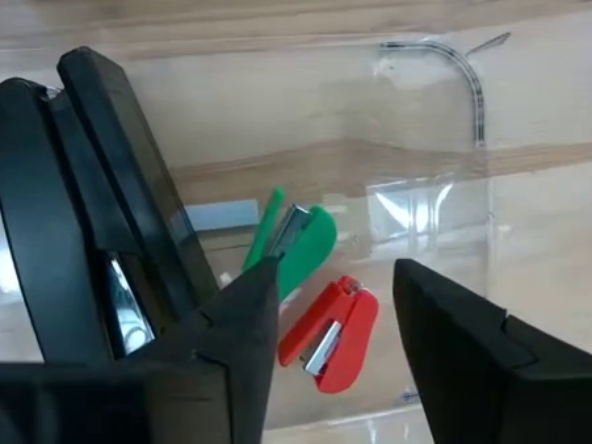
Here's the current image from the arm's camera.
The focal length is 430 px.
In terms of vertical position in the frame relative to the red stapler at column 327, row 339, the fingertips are further up.
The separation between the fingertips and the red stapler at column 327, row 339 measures 48 millimetres.
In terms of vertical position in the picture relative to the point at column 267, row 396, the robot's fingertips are further up.
